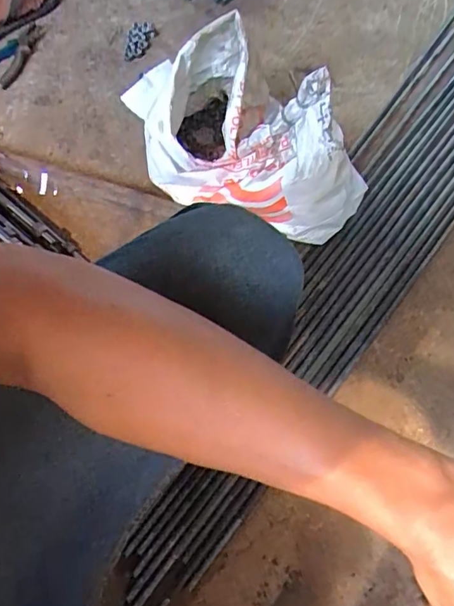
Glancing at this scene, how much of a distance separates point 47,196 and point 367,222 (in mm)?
544

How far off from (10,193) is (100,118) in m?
0.21

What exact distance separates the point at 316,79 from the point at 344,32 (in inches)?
21.05

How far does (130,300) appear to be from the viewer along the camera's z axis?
0.26 meters

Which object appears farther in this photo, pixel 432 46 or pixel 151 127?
pixel 432 46

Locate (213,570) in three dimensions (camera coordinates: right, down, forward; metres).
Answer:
(-0.017, 0.326, 0.604)

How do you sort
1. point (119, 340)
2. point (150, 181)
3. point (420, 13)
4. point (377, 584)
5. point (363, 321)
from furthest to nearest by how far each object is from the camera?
point (420, 13), point (150, 181), point (363, 321), point (377, 584), point (119, 340)

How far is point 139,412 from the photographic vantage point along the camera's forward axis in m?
0.25

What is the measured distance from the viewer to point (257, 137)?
0.70m

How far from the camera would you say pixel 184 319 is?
259mm

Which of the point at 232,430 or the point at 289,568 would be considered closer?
the point at 232,430

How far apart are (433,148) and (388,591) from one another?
27.64 inches

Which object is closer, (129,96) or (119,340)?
(119,340)

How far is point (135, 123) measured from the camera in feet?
2.91

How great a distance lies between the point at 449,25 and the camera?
1.01 metres

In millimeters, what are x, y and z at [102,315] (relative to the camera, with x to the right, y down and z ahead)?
(-62, 6, 245)

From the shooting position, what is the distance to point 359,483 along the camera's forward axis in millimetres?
250

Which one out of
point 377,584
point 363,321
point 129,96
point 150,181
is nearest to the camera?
point 377,584

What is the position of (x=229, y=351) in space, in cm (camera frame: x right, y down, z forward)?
(0.1, 2.6, 26.0)

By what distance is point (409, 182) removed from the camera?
850 millimetres

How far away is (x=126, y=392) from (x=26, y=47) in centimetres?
103.6

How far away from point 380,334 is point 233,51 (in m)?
0.47

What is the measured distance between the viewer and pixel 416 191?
84.3cm
